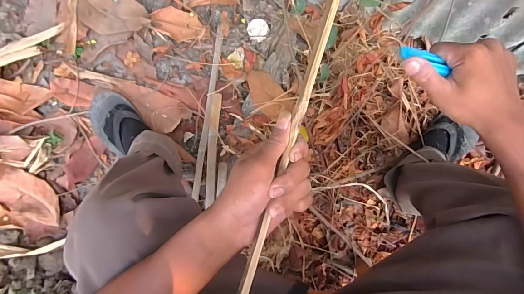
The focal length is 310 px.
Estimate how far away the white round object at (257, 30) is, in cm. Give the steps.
Endpoints: (257, 18), (257, 42)
True span ≈ 6.5 cm
Span in the image = 42 − 18 = 24 px
Depth = focal length × true span / span in the image = 310 × 6.5 / 24 = 84.0 cm
